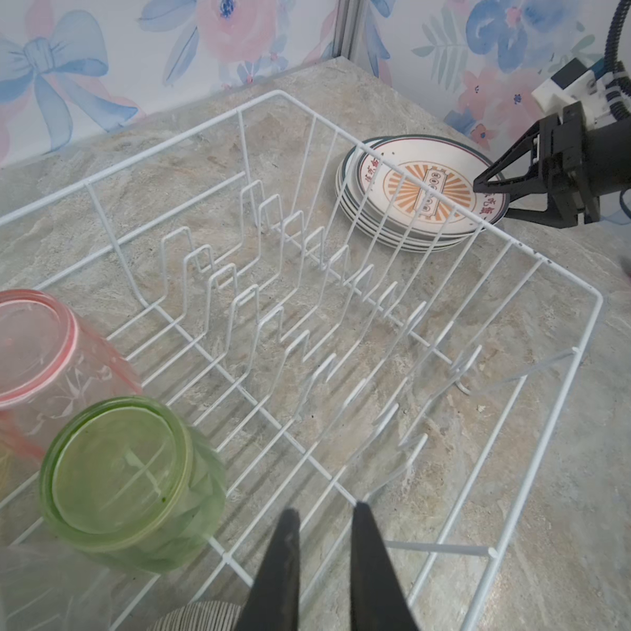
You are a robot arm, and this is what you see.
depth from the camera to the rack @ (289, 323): 34.7 centimeters
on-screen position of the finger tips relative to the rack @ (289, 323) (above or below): Below
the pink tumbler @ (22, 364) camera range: 17.9 centimeters
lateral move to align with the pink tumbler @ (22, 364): Left: 14.7 centimeters
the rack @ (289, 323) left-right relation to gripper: Left
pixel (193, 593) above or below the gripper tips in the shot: Below
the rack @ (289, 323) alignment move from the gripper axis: Left: 2.4 centimeters / down: 6.7 centimeters
